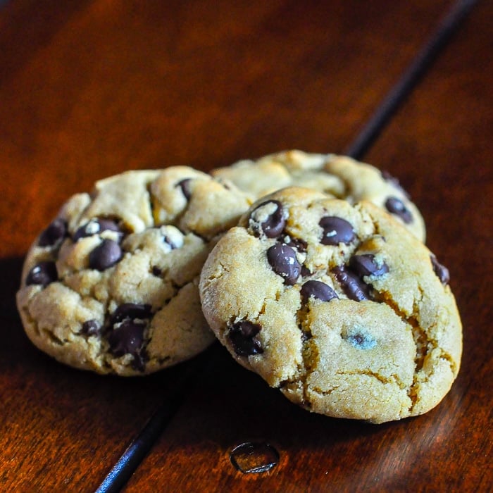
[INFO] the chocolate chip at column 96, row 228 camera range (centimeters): 25.9
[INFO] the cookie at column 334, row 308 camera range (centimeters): 23.1
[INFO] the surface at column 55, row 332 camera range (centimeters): 24.8
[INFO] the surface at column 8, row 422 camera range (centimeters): 24.3
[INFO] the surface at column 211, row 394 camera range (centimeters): 24.9
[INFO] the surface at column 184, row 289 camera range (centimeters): 24.7
